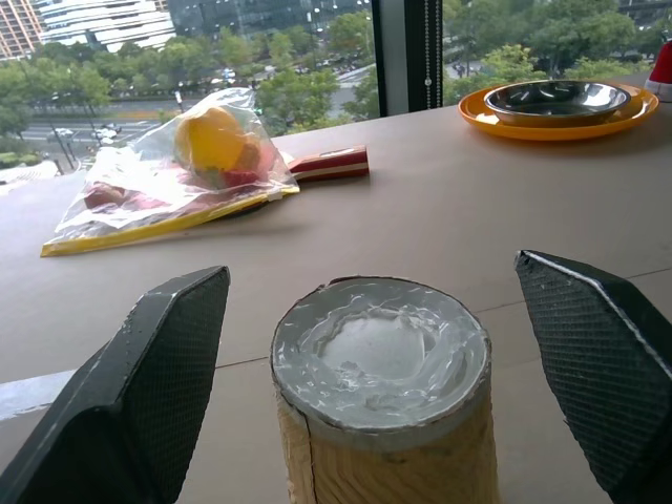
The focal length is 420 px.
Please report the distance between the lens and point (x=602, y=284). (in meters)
0.072 m
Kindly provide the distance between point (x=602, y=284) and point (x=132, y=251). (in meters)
0.357 m
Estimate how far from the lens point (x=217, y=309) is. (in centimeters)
9.3 cm
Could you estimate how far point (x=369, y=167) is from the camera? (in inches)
17.3 in
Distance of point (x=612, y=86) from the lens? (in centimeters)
47.0 cm
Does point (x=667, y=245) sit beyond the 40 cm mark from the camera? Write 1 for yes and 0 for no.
0
